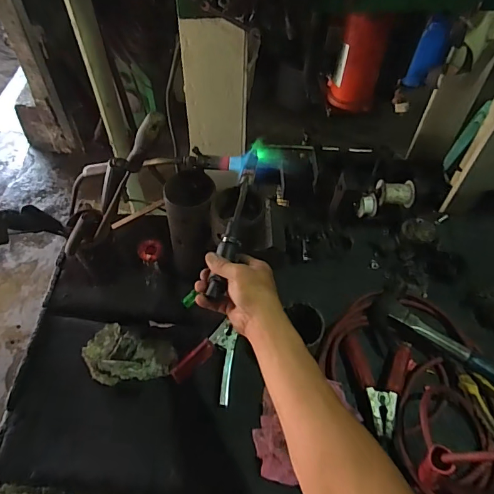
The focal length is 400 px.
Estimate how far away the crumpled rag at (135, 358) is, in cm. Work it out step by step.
Edges: (84, 346), (169, 374)
Physical size ≈ 16.2 cm
Apparent size = √((169 − 84)² + (374 − 346)²) = 89 px
Depth = focal length × physical size ÷ apparent size = 400 × 16.2 ÷ 89 = 72.8 cm
